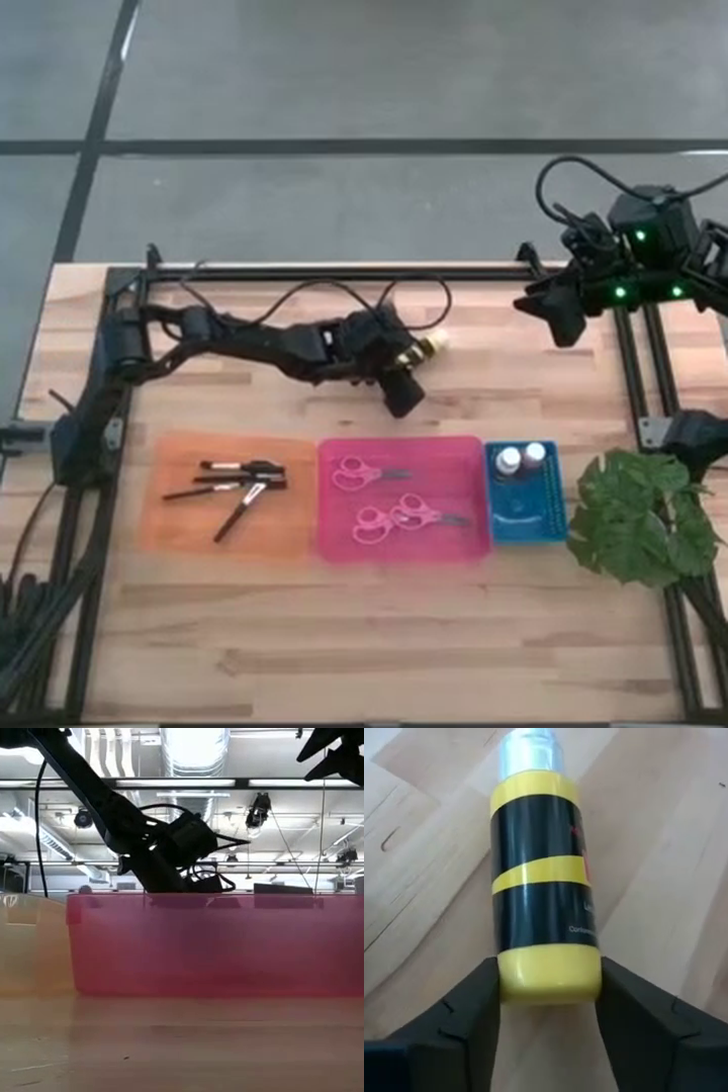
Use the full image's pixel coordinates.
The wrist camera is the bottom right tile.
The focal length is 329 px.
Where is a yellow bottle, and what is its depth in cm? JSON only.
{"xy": [544, 880], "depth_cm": 9.6}
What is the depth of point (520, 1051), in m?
0.11
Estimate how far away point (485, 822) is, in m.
0.14
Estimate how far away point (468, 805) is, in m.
0.14
